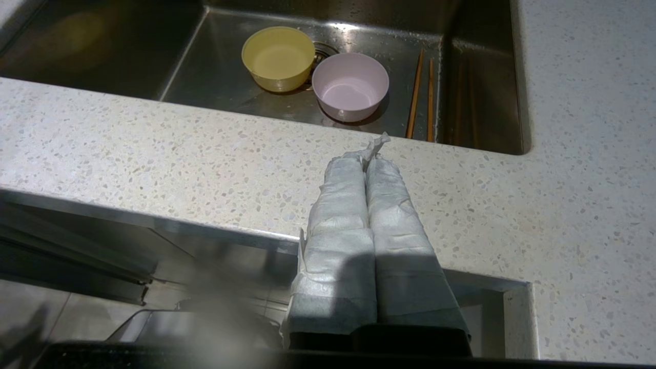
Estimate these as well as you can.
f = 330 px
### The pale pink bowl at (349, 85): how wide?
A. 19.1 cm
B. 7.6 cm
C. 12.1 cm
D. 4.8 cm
C

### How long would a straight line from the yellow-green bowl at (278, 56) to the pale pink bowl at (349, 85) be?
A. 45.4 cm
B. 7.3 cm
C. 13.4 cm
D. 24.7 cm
C

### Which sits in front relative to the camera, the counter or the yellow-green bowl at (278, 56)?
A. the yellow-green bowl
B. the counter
B

